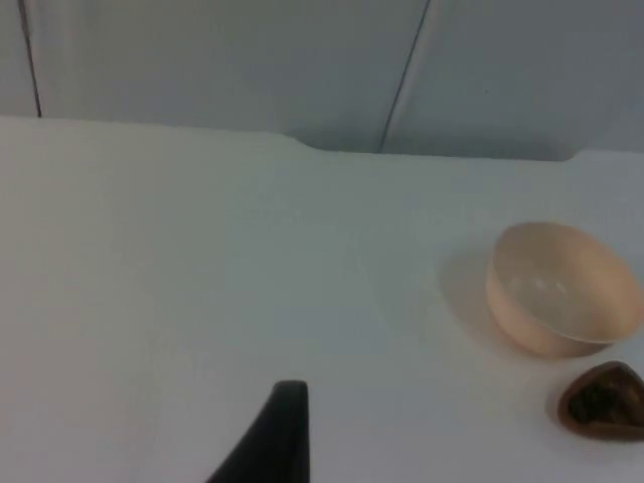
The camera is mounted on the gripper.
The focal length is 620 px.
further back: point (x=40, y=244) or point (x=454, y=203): point (x=454, y=203)
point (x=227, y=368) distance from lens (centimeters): 51
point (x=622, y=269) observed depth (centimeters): 60
